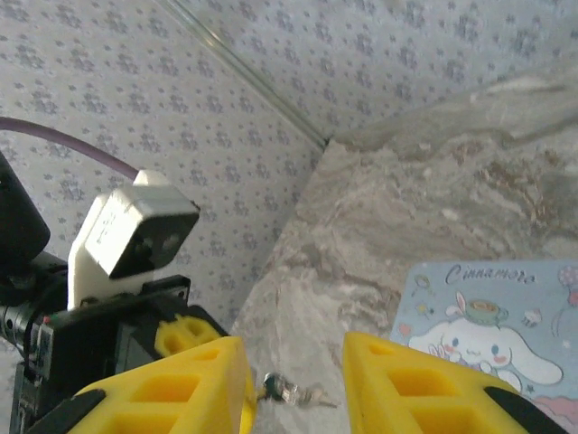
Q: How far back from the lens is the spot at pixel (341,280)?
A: approx. 60 cm
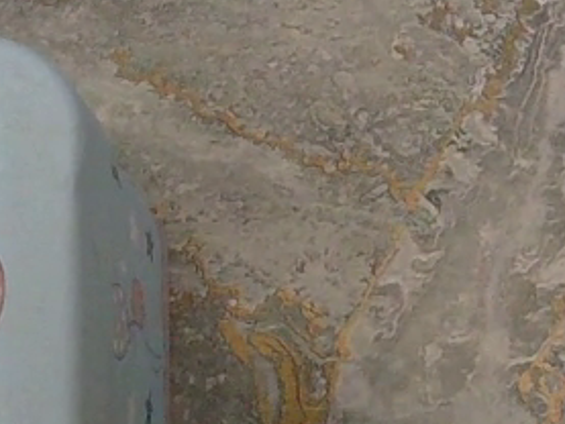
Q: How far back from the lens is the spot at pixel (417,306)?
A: approx. 16 cm
